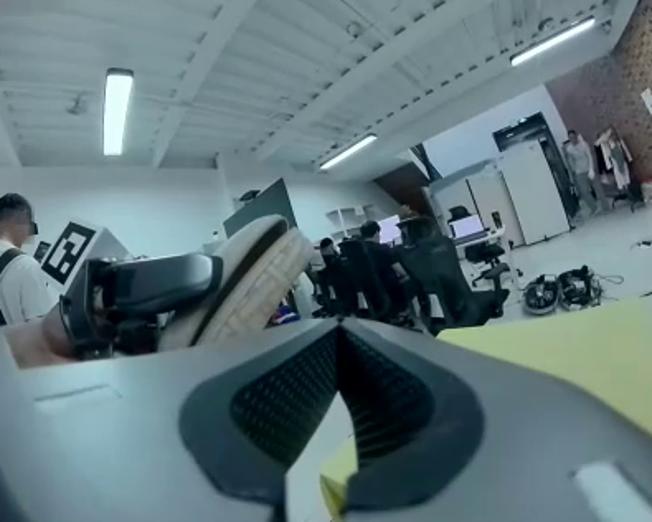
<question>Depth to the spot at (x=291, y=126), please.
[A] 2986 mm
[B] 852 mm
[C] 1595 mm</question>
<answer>A</answer>
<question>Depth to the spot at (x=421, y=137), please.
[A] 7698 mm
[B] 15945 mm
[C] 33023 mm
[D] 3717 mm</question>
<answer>D</answer>
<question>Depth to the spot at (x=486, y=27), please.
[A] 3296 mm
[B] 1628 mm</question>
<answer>B</answer>
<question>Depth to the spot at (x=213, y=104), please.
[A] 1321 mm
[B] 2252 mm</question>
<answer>B</answer>
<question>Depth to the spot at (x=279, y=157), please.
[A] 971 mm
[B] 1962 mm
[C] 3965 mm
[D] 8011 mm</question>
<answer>C</answer>
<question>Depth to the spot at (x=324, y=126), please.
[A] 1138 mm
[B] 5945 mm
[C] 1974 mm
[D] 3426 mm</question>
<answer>D</answer>
